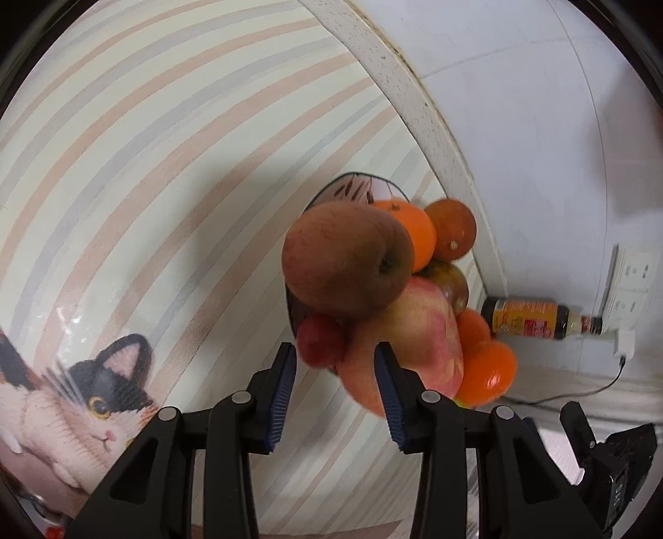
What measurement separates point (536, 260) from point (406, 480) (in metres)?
0.421

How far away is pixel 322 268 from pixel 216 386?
0.111 meters

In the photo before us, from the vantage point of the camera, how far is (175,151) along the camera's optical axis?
0.120 m

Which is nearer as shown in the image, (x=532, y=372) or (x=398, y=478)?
(x=398, y=478)

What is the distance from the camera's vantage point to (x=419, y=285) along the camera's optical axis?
15.1 cm

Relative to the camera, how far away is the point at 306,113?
17.6cm

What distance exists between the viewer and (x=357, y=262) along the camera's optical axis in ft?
0.336

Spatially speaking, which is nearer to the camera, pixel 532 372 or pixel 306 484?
pixel 306 484

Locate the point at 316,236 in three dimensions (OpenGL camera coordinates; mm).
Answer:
(-7, 19, -106)

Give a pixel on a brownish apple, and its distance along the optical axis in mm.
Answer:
[343, 256], 102 mm

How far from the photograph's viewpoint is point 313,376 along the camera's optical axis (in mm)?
193

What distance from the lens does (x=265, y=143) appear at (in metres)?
0.158

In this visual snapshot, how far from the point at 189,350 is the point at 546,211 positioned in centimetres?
40.6

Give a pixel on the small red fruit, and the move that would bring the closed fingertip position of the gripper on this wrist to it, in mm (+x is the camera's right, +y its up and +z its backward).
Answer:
[321,341], offset (-6, 2, -4)

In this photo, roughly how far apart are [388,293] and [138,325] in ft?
0.461

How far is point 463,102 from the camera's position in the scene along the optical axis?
0.201 m

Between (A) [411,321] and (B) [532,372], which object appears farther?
(B) [532,372]

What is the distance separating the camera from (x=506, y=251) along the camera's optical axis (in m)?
0.341

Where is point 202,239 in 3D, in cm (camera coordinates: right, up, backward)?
(-7.8, 2.5, -13.8)
